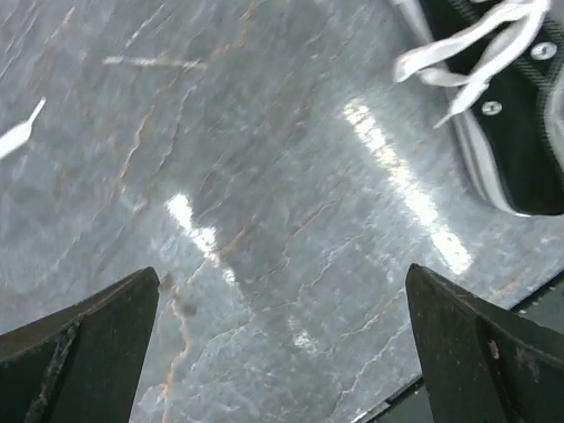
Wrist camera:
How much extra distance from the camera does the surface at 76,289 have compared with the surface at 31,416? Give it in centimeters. 23.9cm
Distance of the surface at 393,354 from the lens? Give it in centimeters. 34.7cm
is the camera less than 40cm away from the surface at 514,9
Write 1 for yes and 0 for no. 1
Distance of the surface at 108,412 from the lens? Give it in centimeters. 10.7cm
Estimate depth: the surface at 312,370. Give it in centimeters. 34.2cm
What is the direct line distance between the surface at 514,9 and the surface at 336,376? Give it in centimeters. 28.1cm
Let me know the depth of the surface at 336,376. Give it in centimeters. 34.5cm
